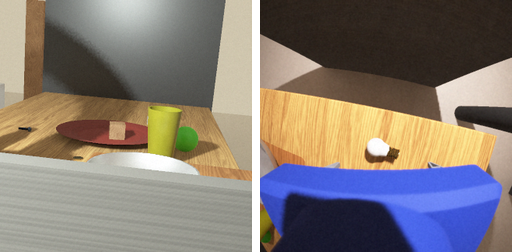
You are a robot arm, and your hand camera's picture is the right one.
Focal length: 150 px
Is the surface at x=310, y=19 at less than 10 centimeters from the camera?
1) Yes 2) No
2

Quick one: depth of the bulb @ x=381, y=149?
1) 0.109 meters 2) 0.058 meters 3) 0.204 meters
3

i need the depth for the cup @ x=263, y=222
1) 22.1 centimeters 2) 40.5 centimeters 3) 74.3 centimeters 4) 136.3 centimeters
1

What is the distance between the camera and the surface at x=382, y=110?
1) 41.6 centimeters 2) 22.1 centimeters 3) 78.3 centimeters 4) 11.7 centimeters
2

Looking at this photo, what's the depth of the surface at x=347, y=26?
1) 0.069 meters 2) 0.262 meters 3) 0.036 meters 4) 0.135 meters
2

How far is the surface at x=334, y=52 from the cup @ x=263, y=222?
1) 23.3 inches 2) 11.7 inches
1

